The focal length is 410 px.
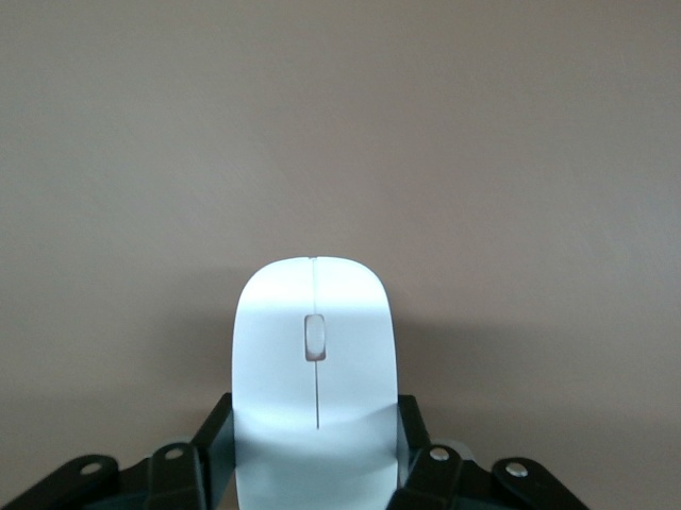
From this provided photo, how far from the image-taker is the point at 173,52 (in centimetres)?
19.6

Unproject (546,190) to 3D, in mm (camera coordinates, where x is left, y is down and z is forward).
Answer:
(-107, -36, 216)

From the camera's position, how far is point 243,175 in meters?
0.199

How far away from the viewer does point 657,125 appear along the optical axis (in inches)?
8.83

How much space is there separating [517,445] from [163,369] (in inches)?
7.17

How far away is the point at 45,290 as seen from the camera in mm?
187

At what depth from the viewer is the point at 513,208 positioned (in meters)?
0.214

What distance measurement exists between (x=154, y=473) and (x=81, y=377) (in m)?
0.110

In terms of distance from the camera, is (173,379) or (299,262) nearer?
(299,262)

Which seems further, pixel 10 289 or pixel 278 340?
pixel 10 289

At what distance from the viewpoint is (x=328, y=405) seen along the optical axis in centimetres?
14.3

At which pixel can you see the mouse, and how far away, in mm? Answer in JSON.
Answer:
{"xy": [314, 361], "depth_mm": 144}

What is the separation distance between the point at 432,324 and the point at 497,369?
4.2 centimetres

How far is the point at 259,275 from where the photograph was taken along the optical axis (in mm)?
149

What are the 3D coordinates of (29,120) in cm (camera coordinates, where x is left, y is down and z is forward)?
(14.4, -6.4, 18.8)

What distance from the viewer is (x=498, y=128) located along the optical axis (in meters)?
0.214

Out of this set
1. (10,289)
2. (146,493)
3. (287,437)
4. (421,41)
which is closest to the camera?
(146,493)

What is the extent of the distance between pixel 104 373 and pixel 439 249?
0.562 ft
